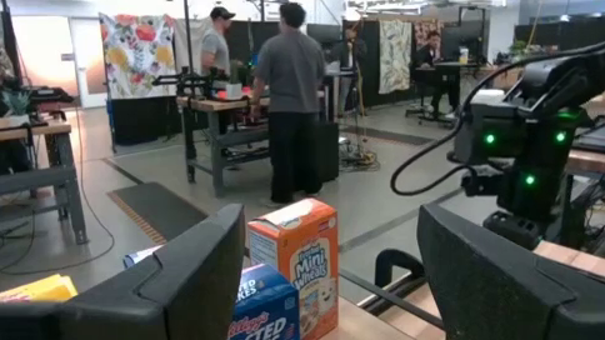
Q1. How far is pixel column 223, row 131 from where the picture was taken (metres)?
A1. 3.614 m

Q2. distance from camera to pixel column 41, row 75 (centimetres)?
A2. 451.5 cm

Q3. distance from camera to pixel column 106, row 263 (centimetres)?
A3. 249.2 cm

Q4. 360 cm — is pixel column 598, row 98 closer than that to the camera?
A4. yes

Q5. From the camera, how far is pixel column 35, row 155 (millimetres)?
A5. 2529 mm

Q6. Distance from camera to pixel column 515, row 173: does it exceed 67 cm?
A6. no

